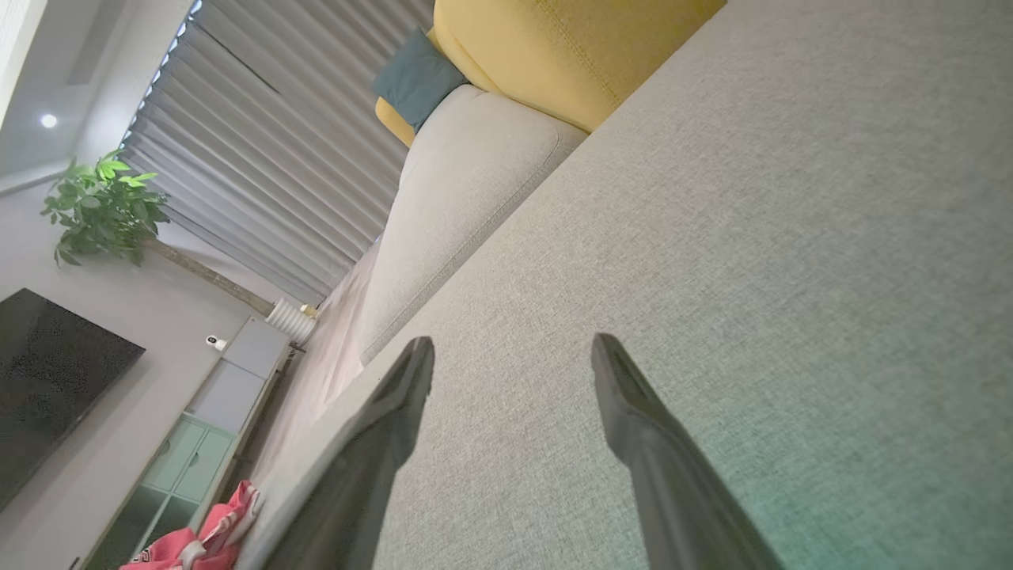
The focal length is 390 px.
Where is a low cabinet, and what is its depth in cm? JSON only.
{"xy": [214, 412], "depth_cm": 227.4}
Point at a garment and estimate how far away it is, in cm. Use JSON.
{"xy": [197, 543], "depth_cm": 41.0}
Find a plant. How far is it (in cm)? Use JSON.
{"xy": [104, 210], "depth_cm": 262.4}
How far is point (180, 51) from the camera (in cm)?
283.5
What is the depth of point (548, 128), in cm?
61.5
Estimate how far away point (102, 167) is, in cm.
263.8
